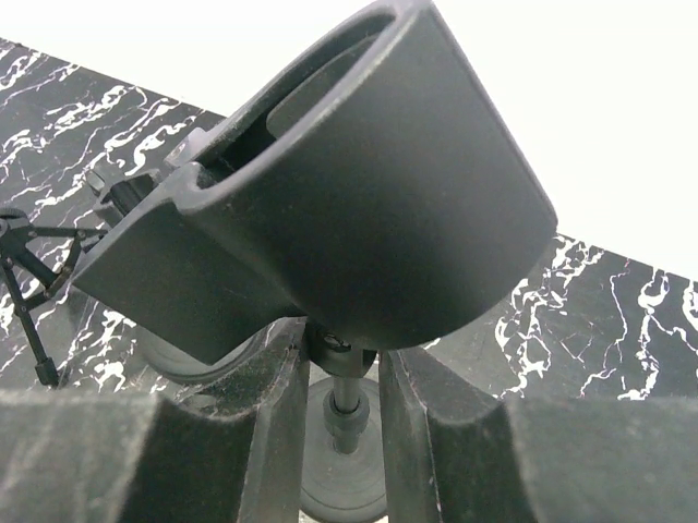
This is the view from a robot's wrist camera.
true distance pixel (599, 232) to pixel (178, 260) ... 44.2 centimetres
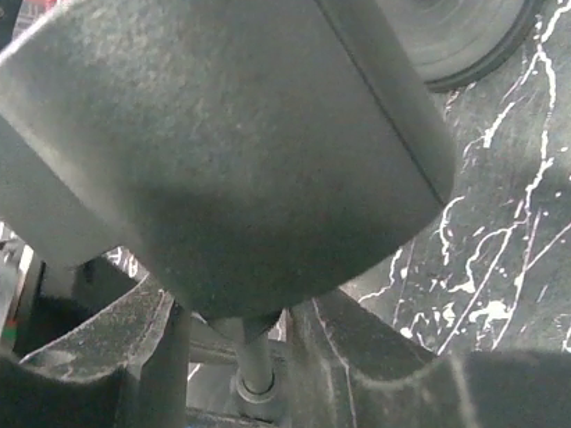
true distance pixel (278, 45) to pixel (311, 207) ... 2.0 centimetres
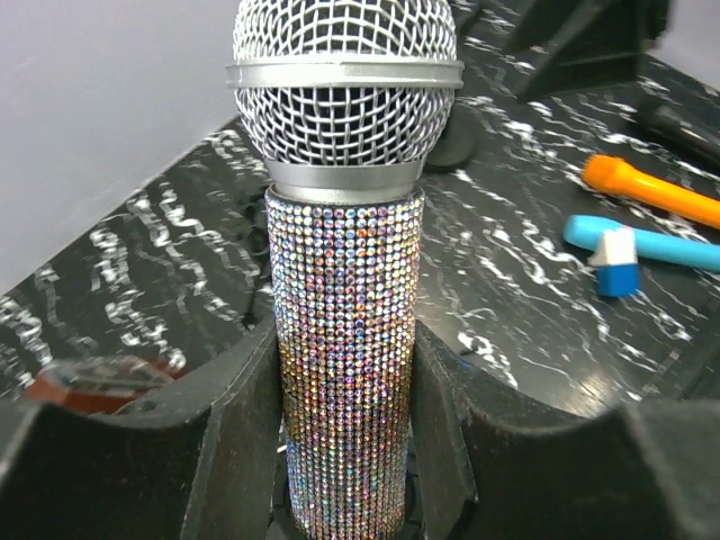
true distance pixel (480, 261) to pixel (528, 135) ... 22.8 centimetres
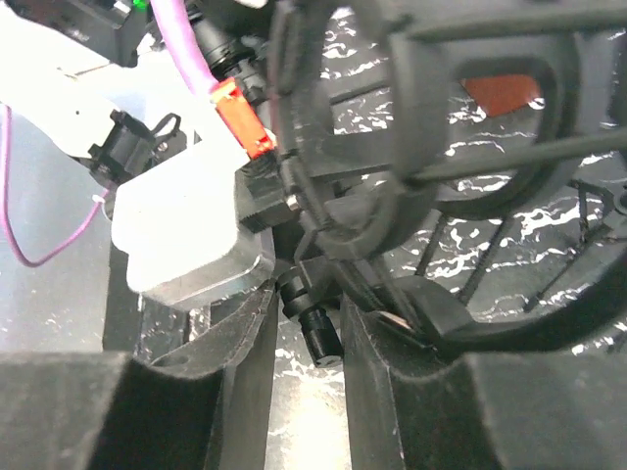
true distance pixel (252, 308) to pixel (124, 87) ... 72.2 centimetres
